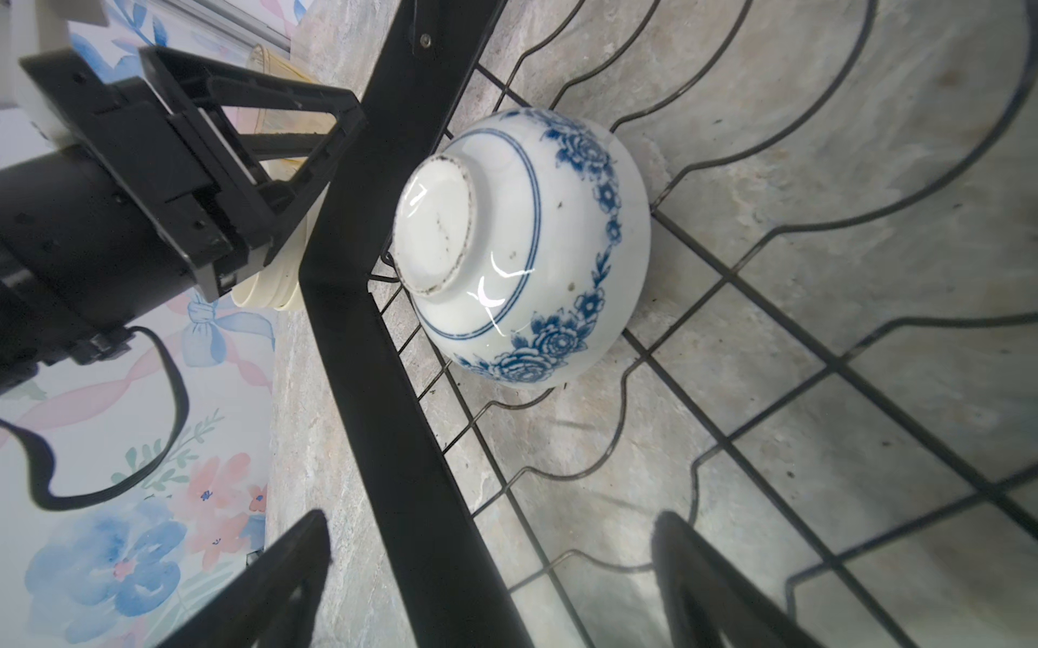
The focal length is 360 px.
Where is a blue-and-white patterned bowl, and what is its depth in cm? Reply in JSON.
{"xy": [520, 228], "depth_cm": 11.2}
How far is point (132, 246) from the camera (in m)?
0.13
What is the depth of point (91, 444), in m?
0.43
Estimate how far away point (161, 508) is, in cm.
47.4
